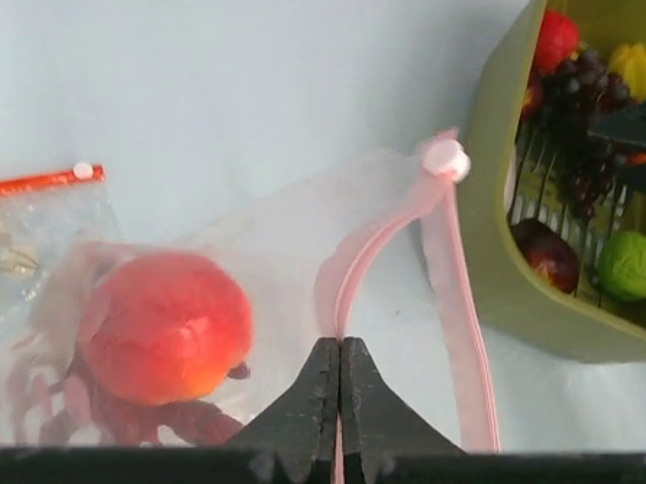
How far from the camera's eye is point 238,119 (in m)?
0.572

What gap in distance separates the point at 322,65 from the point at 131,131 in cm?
21.2

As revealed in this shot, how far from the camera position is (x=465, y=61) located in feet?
2.207

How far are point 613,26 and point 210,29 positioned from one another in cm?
43.2

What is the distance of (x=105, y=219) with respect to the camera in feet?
1.663

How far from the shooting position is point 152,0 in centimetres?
58.6

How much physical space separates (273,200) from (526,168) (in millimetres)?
286

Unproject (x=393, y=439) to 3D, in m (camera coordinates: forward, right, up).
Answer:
(0.082, 0.010, -0.029)

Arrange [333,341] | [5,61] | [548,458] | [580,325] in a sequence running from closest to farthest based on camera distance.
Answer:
[548,458] → [333,341] → [580,325] → [5,61]

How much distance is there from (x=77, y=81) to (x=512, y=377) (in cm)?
50.5

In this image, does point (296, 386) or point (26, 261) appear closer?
point (296, 386)

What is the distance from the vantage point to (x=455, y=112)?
64.7cm

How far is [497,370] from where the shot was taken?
0.566 metres

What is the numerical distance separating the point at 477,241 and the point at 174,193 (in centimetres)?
27.4

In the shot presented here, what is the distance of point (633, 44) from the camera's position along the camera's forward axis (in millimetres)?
624

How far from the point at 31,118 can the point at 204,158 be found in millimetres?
152

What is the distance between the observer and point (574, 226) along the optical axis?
621 millimetres

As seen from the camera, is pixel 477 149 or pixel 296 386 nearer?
pixel 296 386

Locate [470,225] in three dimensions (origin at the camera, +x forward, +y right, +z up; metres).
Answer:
(0.481, 0.124, 0.016)

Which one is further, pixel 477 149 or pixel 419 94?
pixel 419 94

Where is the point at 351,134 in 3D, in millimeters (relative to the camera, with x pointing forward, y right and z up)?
(603, 29, 114)

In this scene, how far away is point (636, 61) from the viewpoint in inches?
23.86

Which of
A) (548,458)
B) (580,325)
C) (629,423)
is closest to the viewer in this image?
(548,458)
